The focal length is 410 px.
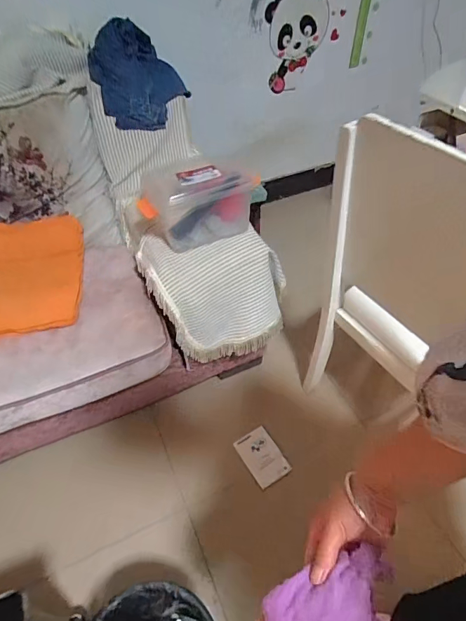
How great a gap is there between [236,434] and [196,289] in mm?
511

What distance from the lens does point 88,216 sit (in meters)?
1.29

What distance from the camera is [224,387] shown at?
1.34 metres

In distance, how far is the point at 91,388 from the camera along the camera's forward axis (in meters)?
1.06

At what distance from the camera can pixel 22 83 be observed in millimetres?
1207

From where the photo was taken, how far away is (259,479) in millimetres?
1189

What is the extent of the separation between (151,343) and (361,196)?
0.62 metres

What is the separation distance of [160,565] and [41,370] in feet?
2.01

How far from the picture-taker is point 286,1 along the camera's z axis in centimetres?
172.4

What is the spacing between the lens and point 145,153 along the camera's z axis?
132.9 centimetres

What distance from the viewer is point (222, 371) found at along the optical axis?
1.34 m

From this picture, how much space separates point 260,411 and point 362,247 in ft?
2.08

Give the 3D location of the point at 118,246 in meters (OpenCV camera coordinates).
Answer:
(-0.383, -0.214, 1.354)

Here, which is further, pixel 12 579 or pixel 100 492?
pixel 100 492

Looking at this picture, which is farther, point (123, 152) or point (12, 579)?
point (123, 152)

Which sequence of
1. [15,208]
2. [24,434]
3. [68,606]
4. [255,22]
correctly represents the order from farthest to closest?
[255,22], [15,208], [24,434], [68,606]

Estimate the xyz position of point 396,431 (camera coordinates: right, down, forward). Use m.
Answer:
(0.506, 0.374, 1.253)

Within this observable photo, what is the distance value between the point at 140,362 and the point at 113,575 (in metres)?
0.56

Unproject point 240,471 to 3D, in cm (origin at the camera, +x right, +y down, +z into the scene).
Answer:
(2.3, 50.2, 126.4)

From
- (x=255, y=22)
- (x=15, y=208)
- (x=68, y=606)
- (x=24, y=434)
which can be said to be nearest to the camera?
(x=68, y=606)

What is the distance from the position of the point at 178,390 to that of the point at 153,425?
140mm

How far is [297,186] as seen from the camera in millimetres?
2054

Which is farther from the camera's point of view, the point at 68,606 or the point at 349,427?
the point at 349,427
